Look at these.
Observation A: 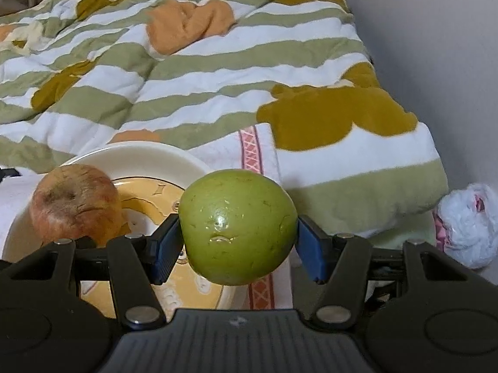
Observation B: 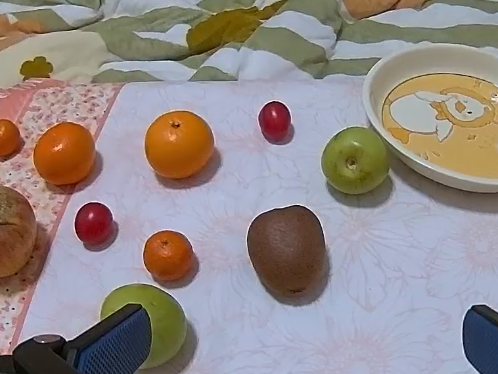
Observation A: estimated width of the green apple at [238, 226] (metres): 0.05
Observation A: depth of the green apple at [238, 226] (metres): 0.12
